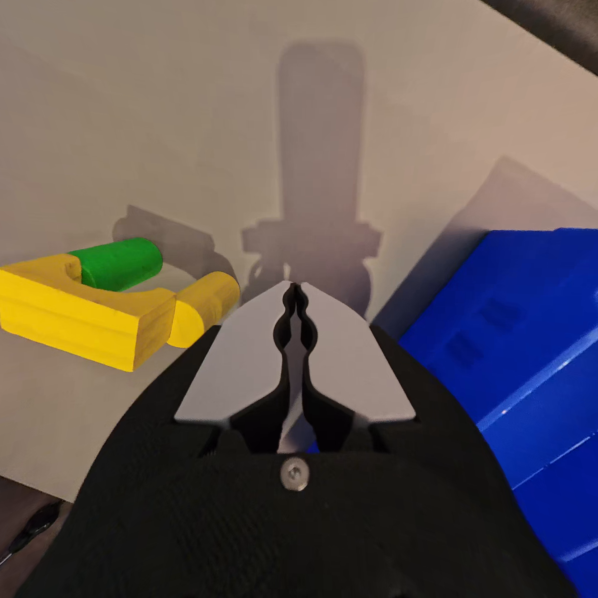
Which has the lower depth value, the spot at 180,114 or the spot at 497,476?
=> spot at 497,476
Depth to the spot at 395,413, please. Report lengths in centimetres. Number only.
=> 6.6
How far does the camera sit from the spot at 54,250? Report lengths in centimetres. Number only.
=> 19.5
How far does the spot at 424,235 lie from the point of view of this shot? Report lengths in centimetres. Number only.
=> 16.7
